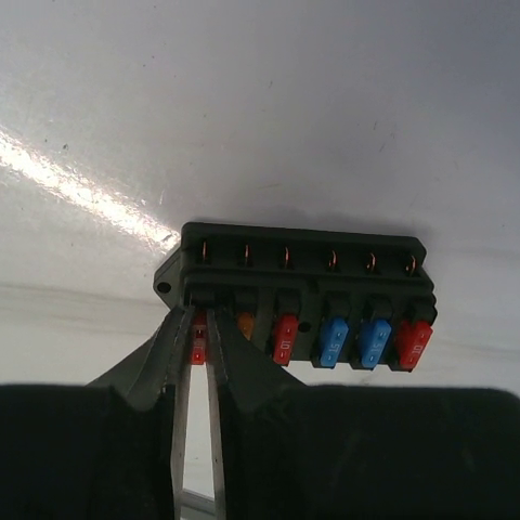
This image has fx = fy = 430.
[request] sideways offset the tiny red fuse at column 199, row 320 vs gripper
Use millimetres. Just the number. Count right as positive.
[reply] 3
